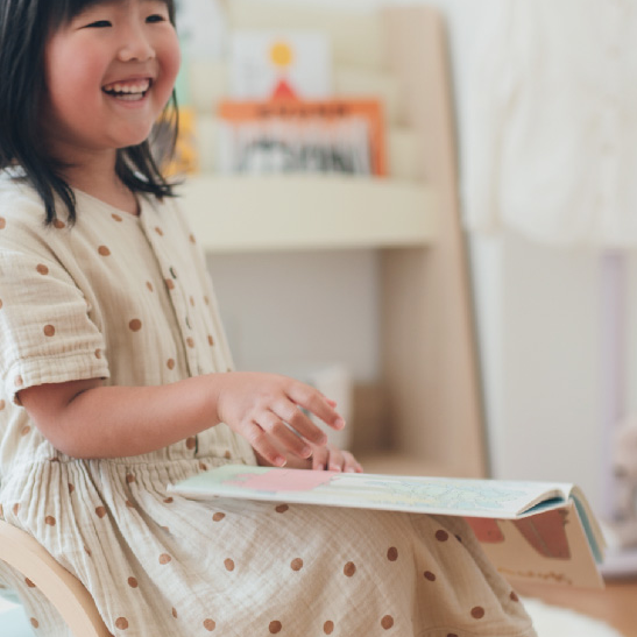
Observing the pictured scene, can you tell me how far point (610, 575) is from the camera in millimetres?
2380

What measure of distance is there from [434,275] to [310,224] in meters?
0.31

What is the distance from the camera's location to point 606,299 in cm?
262

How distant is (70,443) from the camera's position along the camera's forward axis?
103 centimetres

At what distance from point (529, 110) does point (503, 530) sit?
158 centimetres

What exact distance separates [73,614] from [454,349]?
71.3 inches

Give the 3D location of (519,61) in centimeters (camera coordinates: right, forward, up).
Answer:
(36, 255, 46)

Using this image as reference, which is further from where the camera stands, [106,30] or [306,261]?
[306,261]

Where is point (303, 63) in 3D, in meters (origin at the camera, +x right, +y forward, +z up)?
(-0.03, 2.74, 0.50)

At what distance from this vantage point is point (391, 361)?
9.71 feet

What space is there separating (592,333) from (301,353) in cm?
60

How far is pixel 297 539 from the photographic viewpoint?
102 cm

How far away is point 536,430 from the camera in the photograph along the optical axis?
9.00 feet

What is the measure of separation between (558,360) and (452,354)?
209mm

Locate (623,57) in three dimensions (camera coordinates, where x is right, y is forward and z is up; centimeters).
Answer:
(55, 258, 47)

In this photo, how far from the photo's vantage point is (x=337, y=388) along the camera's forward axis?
2690mm

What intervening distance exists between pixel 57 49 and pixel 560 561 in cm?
58

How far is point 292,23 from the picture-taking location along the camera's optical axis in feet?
9.12

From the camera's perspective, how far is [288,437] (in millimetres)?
959

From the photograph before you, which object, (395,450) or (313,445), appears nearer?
(313,445)

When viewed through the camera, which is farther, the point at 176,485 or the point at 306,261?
the point at 306,261
